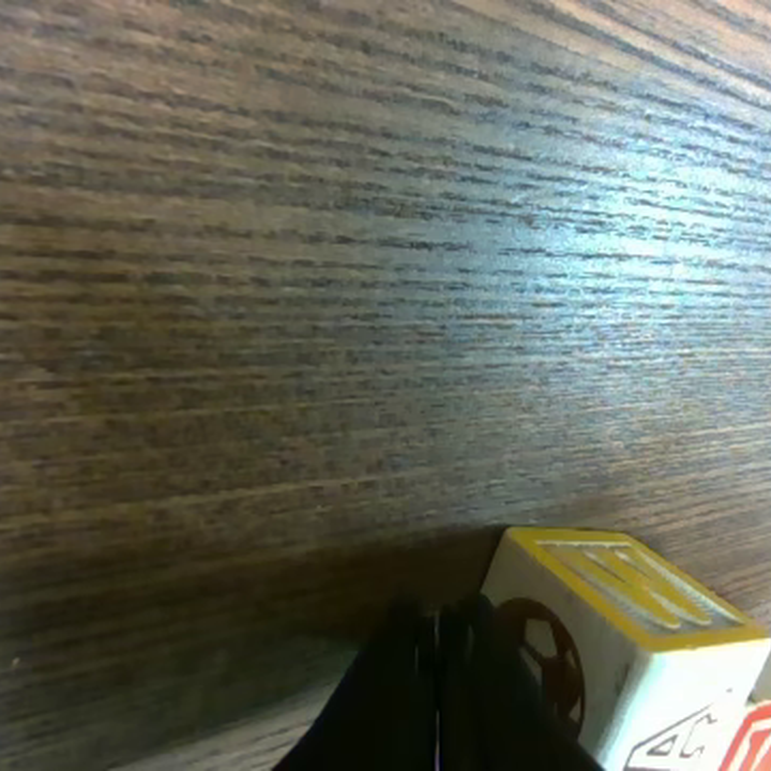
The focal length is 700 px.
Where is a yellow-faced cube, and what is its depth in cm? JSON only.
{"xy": [641, 652], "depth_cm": 8.1}
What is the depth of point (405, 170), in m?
0.076
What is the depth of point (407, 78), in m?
0.072
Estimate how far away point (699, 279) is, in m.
0.107
